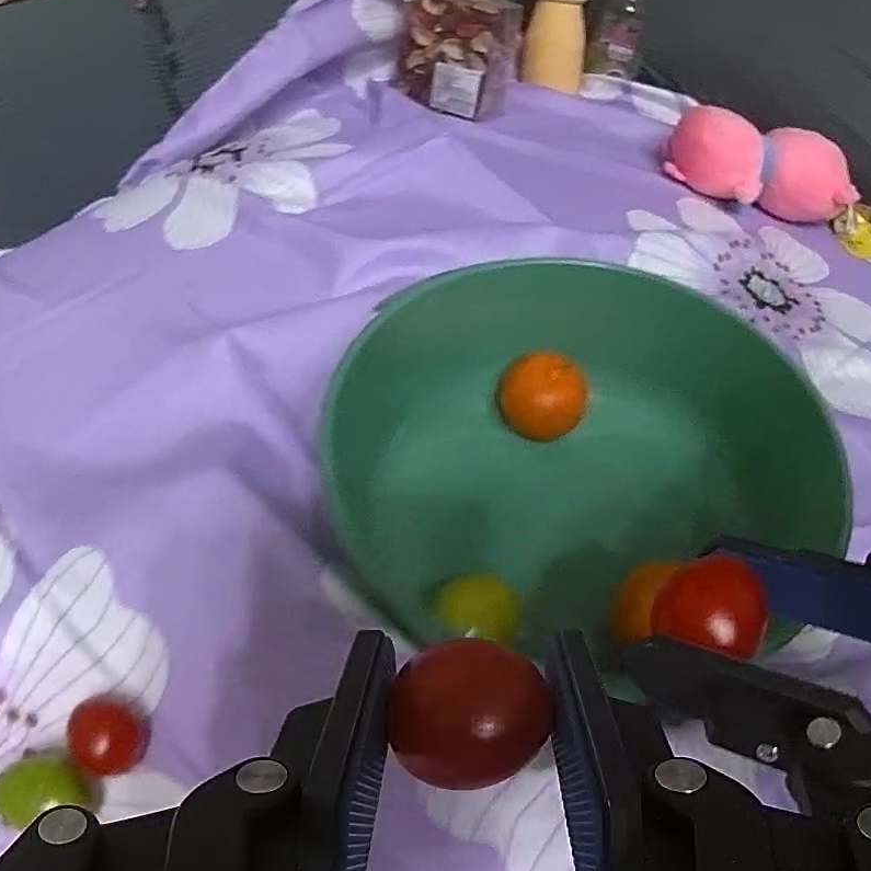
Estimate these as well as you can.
Question: Hey, how wide's the orange at column 542, row 393?
a) 44 mm
b) 11 mm
c) 22 mm
Answer: a

Question: I'd like the distance from the camera to the purple flowered cloth.
a) 135 mm
b) 597 mm
c) 284 mm
d) 1253 mm
Answer: c

Question: The dark red tomato at column 469, row 710 or the green bowl: which one is nearer the camera?
a) the green bowl
b) the dark red tomato
Answer: b

Question: Depth reading at the orange at column 542, row 393?
a) 1391 mm
b) 2928 mm
c) 661 mm
d) 314 mm
Answer: d

